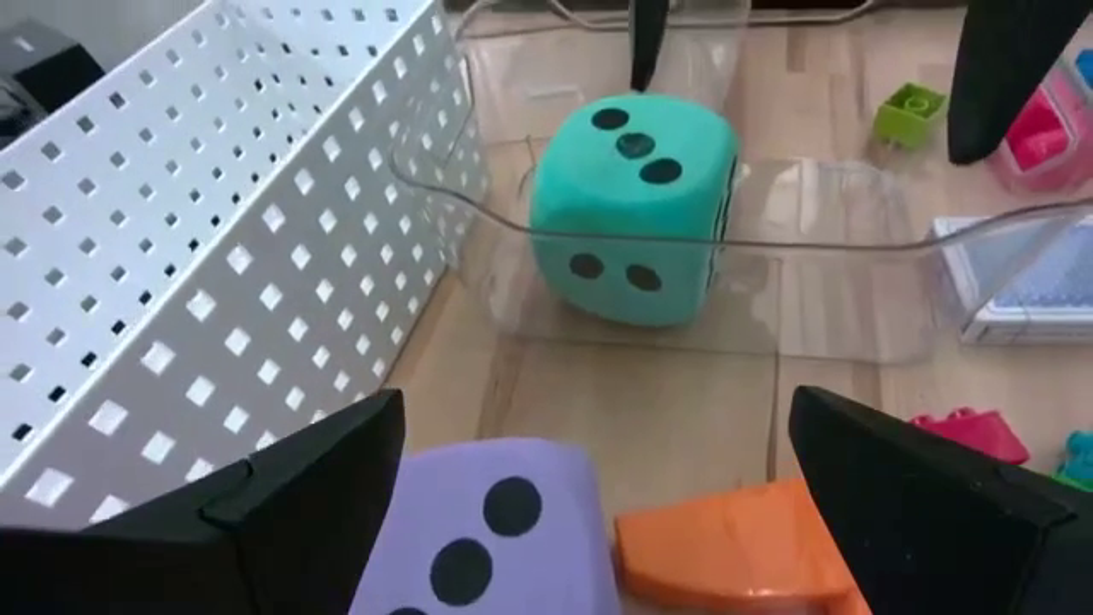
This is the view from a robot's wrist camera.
Would the purple die @ [490, 544] need a longer hook than the teal die @ [639, 156] to pull it in to the camera?
no
Does hugging the left side of the frame give less or more clearance from the white basket @ [222, 263] than hugging the right side?
less
For which would a laser rangefinder at the camera measure a longer light flight time: the purple die @ [490, 544] or the teal die @ [639, 156]?
the teal die
